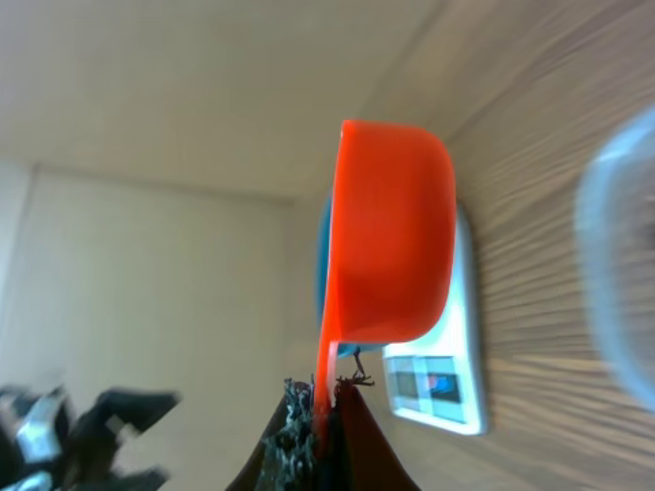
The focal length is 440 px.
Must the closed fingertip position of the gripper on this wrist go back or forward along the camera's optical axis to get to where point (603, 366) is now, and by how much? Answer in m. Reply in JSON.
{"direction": "forward", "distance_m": 0.160}

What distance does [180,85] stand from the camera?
2.229 feet

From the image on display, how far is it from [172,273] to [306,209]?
0.38 metres

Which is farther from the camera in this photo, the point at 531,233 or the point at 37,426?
the point at 37,426

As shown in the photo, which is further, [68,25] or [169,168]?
[169,168]

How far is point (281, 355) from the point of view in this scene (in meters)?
1.19

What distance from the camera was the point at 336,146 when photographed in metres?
0.86

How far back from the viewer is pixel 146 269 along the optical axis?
109.2 cm

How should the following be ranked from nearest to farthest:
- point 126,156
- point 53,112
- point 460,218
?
point 460,218, point 53,112, point 126,156

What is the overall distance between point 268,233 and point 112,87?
57.7 cm

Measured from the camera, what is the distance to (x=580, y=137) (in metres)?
0.28

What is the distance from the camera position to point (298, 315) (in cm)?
106.2

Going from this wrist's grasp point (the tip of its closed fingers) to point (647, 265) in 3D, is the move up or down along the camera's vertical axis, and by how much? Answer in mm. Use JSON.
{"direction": "up", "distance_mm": 26}

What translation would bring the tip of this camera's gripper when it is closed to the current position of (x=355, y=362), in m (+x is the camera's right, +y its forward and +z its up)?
(0.040, 0.562, -0.138)

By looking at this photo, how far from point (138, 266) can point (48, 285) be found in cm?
19.6

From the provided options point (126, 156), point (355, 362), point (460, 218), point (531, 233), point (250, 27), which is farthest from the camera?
point (126, 156)

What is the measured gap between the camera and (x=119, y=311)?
1.06 metres

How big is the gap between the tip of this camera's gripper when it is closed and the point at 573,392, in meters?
0.24

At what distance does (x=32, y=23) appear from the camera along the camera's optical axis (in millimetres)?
560

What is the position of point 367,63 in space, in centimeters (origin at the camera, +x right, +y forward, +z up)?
(5.5, 59.8, 24.7)

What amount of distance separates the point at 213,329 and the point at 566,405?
3.181ft

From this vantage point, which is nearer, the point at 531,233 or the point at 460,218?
the point at 531,233

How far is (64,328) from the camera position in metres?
1.02

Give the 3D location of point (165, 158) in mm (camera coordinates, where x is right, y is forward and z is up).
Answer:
(-353, 971, 190)

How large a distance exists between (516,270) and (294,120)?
536mm

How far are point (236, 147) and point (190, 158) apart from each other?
13.5cm

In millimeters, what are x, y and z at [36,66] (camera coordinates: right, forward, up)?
(-426, 649, 263)
